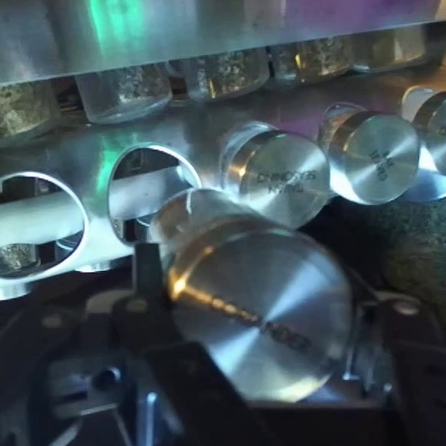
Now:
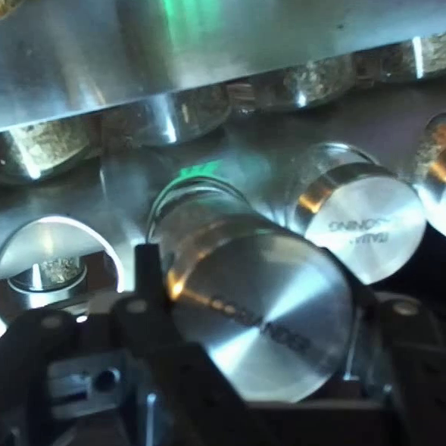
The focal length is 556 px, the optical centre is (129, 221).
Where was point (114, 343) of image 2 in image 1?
on the gripper
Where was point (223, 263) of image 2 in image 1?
moved
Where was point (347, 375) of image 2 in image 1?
moved
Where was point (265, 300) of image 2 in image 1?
moved
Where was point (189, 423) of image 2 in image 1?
on the gripper
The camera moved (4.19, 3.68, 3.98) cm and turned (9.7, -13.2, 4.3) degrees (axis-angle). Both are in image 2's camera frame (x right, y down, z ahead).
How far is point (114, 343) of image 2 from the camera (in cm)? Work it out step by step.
Same point in image 1: it moves with the camera, so can't triangulate
Depth by eye ≈ 11.9 cm
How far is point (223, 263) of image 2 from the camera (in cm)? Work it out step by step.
Same point in image 1: it moved, so can't triangulate
Depth by eye ≈ 13.2 cm
